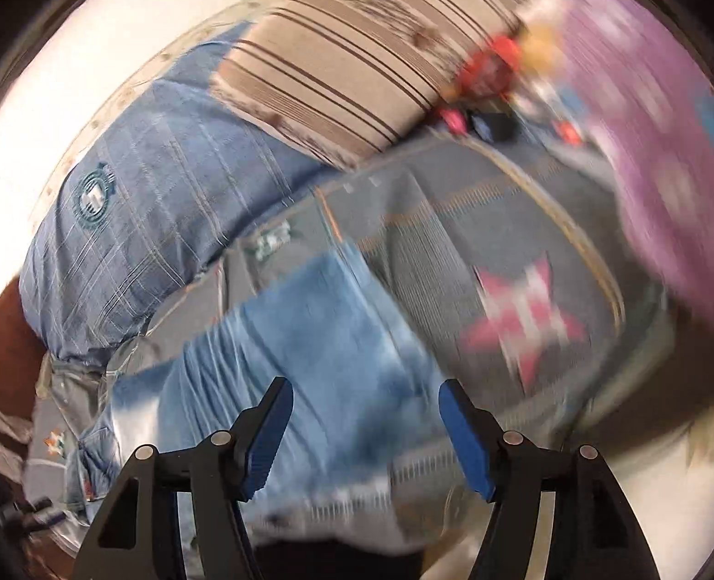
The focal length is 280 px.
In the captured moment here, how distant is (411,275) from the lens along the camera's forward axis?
23.8cm

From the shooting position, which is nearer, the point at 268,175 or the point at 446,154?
the point at 446,154

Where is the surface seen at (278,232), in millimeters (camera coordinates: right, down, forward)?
(-112, -82, 388)

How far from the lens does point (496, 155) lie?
29.8 centimetres

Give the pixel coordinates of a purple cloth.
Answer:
[656, 154]

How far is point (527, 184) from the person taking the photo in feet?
0.81

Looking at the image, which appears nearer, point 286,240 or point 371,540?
point 371,540

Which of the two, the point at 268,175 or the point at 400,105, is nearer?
the point at 400,105

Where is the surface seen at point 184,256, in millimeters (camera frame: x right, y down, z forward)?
(-361, -75, 514)

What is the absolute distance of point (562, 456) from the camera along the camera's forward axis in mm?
58

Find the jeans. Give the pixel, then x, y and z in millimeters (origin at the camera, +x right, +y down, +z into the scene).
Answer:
[321, 332], at (-29, 35, 230)

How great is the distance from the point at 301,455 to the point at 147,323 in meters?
0.54

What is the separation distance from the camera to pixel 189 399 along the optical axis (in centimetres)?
22.5

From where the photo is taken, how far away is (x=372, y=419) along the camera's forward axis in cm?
18.4

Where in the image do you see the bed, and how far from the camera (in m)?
(495, 214), 0.242 m

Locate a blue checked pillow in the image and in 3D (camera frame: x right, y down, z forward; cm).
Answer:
(142, 214), at (-45.3, -16.8, 45.9)

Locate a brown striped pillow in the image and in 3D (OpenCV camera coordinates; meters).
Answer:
[340, 71], at (-0.026, -0.318, 0.322)

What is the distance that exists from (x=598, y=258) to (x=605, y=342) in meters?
0.07

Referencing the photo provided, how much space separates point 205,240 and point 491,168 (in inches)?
20.28

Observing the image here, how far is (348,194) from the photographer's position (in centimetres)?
36.6

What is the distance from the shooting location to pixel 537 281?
7.60 inches

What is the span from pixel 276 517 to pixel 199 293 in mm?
345
